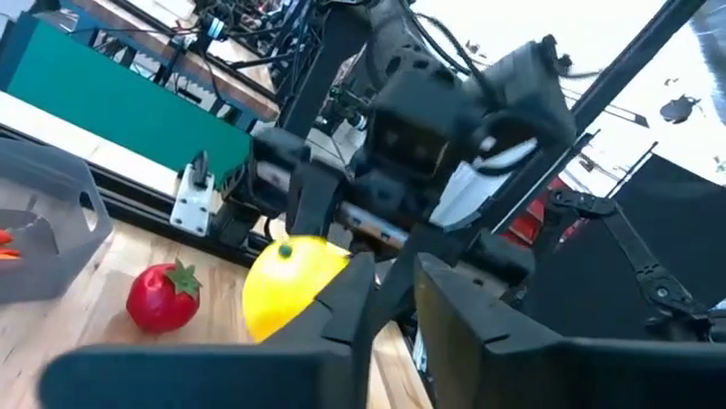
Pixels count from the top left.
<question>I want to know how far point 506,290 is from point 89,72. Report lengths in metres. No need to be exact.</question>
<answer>1.46</answer>
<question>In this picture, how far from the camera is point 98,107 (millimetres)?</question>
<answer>1235</answer>
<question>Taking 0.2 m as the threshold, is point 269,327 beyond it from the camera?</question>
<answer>no</answer>
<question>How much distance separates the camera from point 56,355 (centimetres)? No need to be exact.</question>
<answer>31</answer>
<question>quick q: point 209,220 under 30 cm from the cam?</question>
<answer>no</answer>
